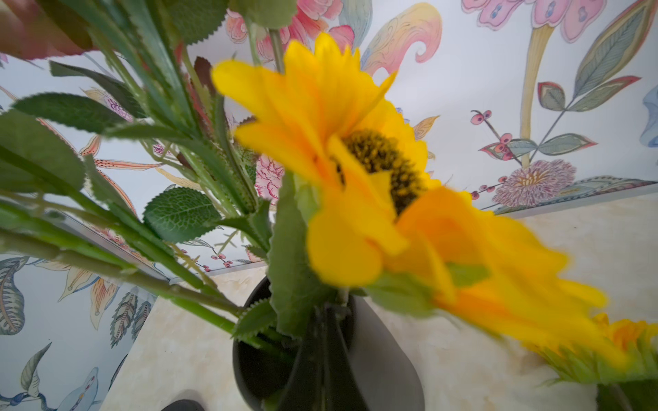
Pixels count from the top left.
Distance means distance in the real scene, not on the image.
Input: Based on this photo, what's the distance between the spot at pixel (585, 103) and the spot at pixel (205, 221)?
Output: Roughly 37.2cm in a straight line.
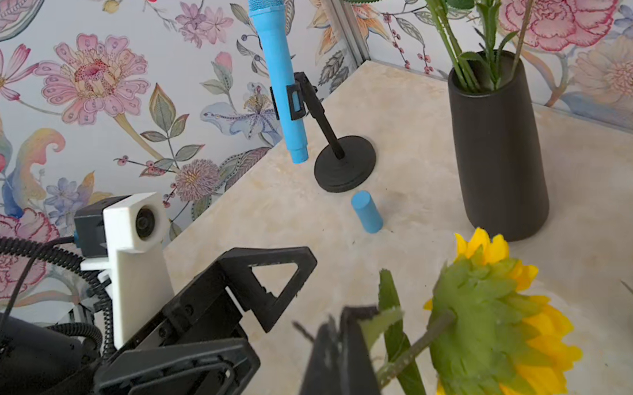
Input: Based on this photo, what's the distance between the spot at pixel (511, 203) and the spot at pixel (240, 274)?
Output: Roughly 29.3cm in a straight line.
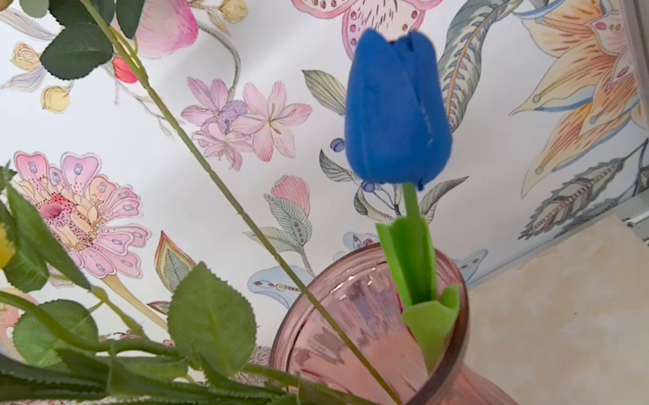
Input: Based on this photo, what's the distance between the spot at pixel (181, 143) and the blue tulip at (398, 113)?
Output: Roughly 29.1cm in a straight line.
